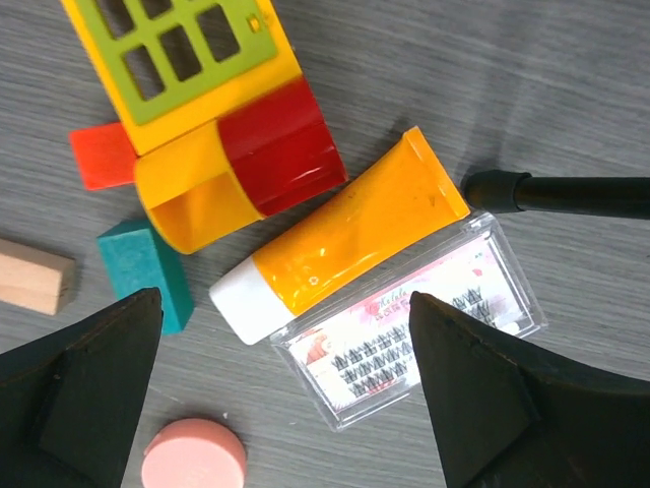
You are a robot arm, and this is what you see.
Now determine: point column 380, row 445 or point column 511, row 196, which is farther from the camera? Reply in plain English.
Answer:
Looks like point column 380, row 445.
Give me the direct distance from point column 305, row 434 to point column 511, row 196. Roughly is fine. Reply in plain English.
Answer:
They're about 0.16 m apart.
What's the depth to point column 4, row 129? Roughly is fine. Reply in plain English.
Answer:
Depth: 0.18 m.
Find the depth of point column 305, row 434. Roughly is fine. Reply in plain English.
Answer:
Its depth is about 0.24 m.
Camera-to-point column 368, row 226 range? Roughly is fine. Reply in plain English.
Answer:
I'd say 0.19 m.
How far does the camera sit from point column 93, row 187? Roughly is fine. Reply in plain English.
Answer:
Its depth is about 0.17 m.
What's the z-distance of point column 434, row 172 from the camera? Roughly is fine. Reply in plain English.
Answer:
About 0.19 m from the camera.
